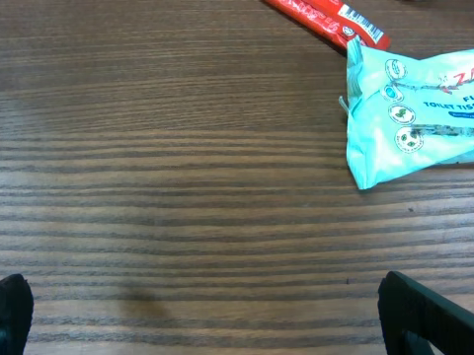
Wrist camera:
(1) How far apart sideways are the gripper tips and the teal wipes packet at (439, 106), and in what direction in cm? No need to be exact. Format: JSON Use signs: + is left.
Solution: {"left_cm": -12}
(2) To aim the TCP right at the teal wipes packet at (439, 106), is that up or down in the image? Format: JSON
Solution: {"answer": "up"}
